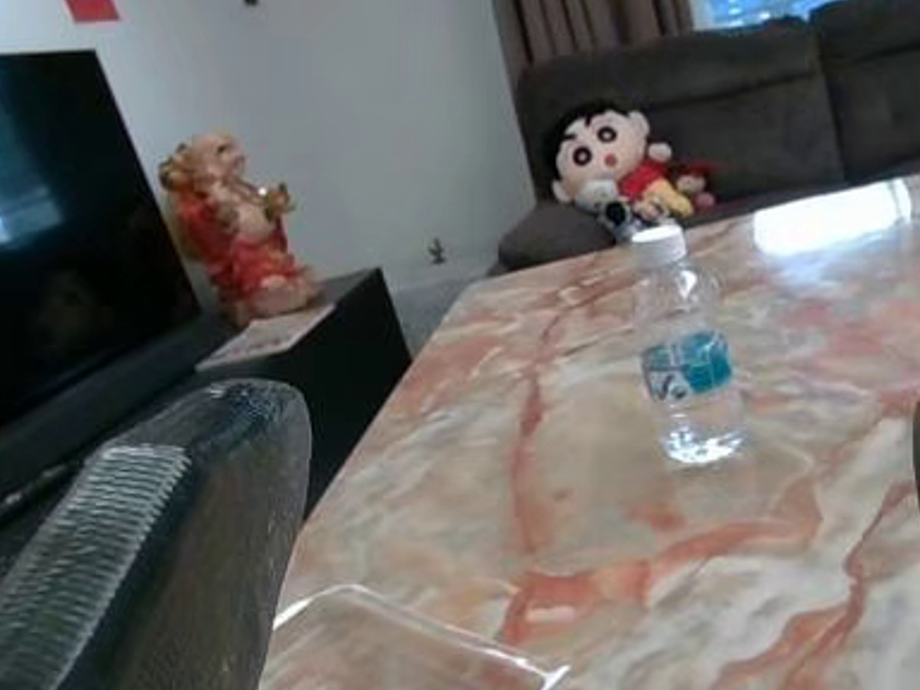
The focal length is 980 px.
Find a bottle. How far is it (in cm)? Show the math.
Pixel: (688, 367)
Edges: (660, 225), (707, 463)
Size in pixels = √((707 − 660)² + (463 − 225)²) = 243 px
Physical size ≈ 14.3 cm
Distance = focal length × physical size ÷ size in pixels = 980 × 14.3 ÷ 243 = 57.7 cm
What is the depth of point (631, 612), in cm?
45.9
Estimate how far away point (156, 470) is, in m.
0.072
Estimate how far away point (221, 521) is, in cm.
7.4
